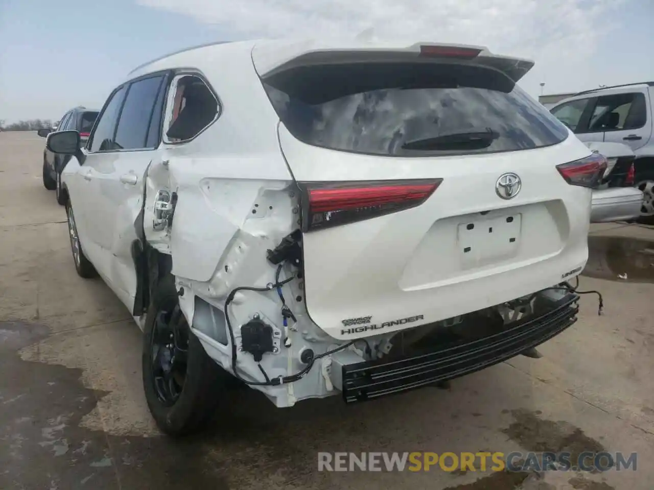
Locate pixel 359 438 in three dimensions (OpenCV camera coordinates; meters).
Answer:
(0.18, 1.04, 2.90)

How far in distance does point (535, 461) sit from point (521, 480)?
0.18 metres

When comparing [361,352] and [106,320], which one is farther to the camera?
[106,320]

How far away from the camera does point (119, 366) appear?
3.72 m

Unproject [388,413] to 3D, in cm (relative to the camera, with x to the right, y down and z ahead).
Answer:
(35, 98, 314)

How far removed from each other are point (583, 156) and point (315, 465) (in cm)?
204

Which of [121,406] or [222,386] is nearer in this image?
[222,386]

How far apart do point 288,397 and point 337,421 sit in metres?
1.01

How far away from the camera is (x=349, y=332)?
2.10 meters

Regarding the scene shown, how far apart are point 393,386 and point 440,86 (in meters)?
1.32

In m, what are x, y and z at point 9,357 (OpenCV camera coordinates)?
(-2.27, 0.81, 3.87)

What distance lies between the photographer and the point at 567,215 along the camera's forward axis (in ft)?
8.48

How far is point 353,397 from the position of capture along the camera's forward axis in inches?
83.1

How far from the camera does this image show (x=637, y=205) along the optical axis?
242 inches

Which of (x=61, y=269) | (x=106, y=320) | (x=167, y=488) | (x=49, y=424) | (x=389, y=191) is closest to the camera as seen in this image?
(x=389, y=191)

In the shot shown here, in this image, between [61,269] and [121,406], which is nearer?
[121,406]

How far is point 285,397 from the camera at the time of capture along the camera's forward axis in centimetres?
215

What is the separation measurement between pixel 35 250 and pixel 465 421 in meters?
6.07

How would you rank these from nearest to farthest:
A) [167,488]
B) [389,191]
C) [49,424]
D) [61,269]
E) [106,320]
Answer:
[389,191] → [167,488] → [49,424] → [106,320] → [61,269]

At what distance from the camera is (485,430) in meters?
2.96

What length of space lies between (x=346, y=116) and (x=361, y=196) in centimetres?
37

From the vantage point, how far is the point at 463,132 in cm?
233

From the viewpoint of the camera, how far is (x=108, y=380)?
3537 mm
